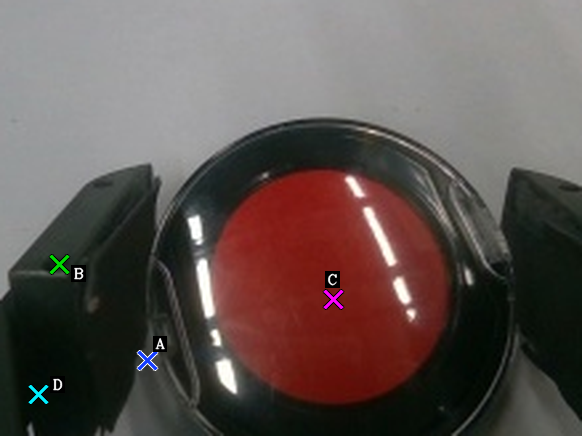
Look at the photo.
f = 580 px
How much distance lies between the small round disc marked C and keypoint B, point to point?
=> It's about 0.037 m.
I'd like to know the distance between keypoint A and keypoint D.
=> Estimated: 0.020 m.
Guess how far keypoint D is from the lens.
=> 0.067 m.
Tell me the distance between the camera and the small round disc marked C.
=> That's 0.082 m.
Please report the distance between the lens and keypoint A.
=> About 0.086 m from the camera.
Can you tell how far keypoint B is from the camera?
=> It's 0.066 m away.
